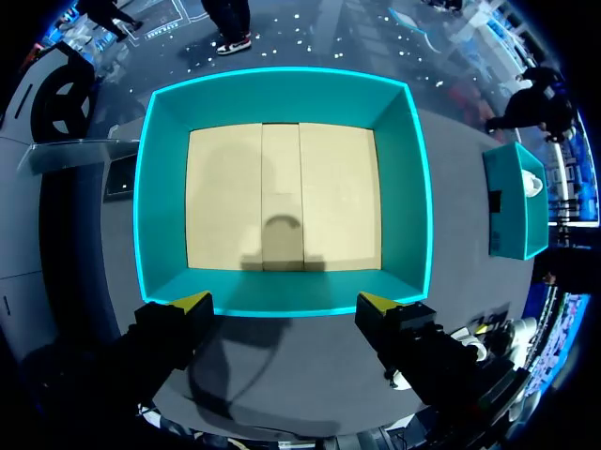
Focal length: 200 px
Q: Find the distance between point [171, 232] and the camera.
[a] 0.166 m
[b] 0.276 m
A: b
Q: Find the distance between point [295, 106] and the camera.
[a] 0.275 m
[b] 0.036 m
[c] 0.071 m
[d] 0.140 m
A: a
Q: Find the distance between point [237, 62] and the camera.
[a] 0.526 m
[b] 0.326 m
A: b
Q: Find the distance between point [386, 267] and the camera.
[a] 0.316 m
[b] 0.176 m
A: a
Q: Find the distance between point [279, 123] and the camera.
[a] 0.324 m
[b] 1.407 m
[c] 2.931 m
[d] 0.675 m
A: a
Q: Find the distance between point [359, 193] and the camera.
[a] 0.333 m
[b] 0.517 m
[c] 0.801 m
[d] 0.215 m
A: a
